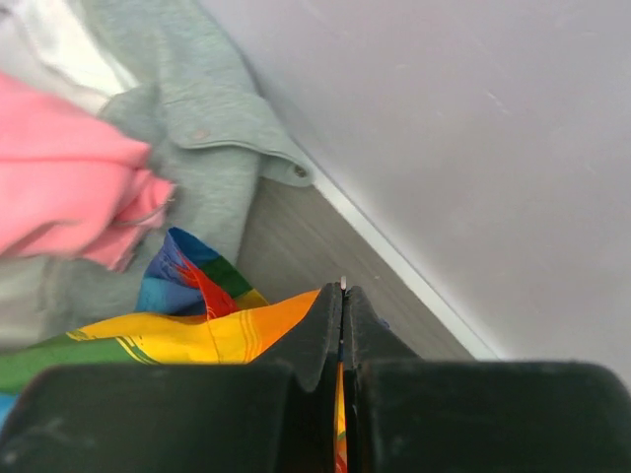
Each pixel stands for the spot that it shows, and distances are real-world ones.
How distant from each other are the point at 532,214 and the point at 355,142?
0.580ft

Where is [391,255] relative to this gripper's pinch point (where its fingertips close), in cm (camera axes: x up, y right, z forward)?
(-0.1, 7.6, 32.0)

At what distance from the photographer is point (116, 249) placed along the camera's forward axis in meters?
0.341

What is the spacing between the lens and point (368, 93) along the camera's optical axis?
1.170 feet

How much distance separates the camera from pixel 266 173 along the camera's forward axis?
44.1 cm

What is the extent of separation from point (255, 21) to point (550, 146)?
11.19 inches

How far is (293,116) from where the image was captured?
456mm

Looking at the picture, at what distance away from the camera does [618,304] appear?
31.0 cm

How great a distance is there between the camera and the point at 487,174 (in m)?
0.322

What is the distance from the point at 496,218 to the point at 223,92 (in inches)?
10.64

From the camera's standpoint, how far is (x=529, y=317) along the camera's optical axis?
39.6 cm

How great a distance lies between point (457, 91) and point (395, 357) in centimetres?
25.9

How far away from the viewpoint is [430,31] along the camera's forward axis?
27.8 cm

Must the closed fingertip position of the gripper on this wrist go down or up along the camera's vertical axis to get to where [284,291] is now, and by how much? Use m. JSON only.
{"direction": "down", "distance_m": 0.034}

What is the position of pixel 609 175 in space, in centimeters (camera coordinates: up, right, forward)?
(3.8, 18.5, 25.2)

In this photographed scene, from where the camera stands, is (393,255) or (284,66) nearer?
(284,66)

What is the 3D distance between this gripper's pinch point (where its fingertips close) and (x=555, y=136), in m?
0.202

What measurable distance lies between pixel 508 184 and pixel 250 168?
0.220m

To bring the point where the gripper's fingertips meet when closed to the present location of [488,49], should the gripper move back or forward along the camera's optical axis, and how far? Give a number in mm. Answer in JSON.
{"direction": "forward", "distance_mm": 109}

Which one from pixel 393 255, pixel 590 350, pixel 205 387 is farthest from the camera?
pixel 393 255

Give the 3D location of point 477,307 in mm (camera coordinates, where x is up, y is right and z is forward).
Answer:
(-77, 176, 447)

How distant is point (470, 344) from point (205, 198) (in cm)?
32.2

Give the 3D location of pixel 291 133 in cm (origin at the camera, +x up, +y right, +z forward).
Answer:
(11.4, -2.6, 47.9)

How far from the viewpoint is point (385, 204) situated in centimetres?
44.2

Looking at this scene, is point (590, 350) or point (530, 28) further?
point (590, 350)

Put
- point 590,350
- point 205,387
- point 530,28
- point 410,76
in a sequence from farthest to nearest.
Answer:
point 590,350, point 410,76, point 530,28, point 205,387

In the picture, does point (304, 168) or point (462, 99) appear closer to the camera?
point (462, 99)
